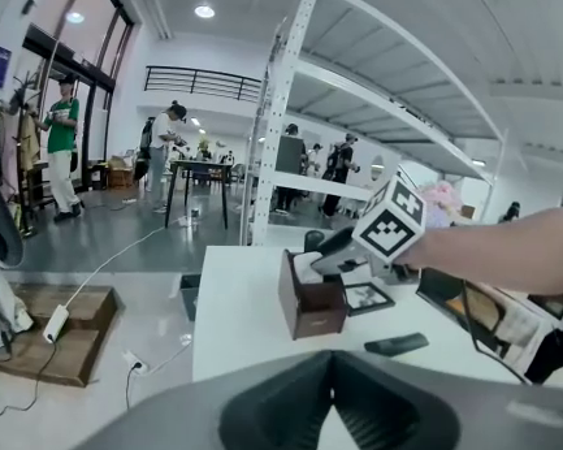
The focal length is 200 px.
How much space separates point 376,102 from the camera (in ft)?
2.37

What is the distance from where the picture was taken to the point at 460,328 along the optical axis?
33.1 cm

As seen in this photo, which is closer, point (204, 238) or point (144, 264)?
point (144, 264)

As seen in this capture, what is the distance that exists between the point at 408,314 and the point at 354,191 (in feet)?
1.87

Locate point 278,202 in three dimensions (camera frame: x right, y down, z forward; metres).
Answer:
(-0.055, -0.450, 3.923)

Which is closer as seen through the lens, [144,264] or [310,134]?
[144,264]

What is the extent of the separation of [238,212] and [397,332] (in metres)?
3.09

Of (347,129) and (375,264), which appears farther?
(347,129)

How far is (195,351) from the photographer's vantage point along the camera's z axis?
0.28 meters

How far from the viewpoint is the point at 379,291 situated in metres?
0.48

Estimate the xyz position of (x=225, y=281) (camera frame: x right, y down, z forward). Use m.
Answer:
(-0.145, 0.140, 0.490)

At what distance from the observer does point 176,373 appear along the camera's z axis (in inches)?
33.41

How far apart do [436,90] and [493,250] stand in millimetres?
1486

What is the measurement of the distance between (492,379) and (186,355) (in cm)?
134.4

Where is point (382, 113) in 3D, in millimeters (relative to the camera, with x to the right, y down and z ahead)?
(485, -589, 865)

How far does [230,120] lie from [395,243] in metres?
6.05

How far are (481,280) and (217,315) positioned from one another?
0.45 metres

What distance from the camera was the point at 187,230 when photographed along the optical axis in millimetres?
2206

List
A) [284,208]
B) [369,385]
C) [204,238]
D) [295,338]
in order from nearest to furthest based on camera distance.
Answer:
1. [369,385]
2. [295,338]
3. [204,238]
4. [284,208]

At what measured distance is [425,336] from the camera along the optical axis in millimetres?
319

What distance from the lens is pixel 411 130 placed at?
3.050ft

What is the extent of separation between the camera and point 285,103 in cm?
66.1

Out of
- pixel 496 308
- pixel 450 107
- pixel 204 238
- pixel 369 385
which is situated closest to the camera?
pixel 369 385
